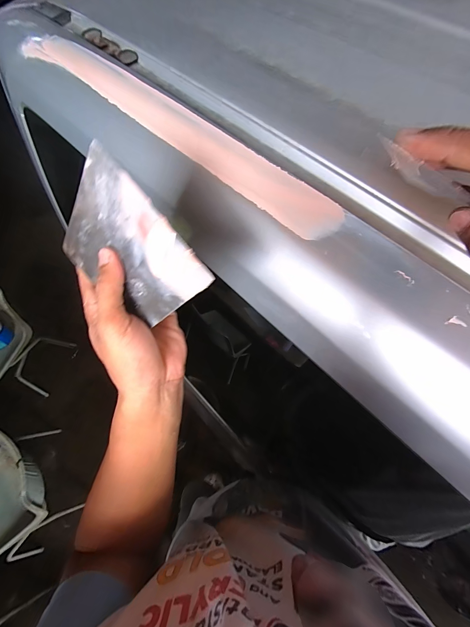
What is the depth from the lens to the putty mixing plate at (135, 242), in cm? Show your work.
Edge pixels: (88, 148), (205, 289)
True size parallel to the image plane ≈ 15.4 cm
Size in pixels = √((205 − 88)² + (289 − 148)²) = 183 px
Focal length ≈ 290 px
Depth = focal length × true size / size in pixels = 290 × 15.4 / 183 = 24.4 cm
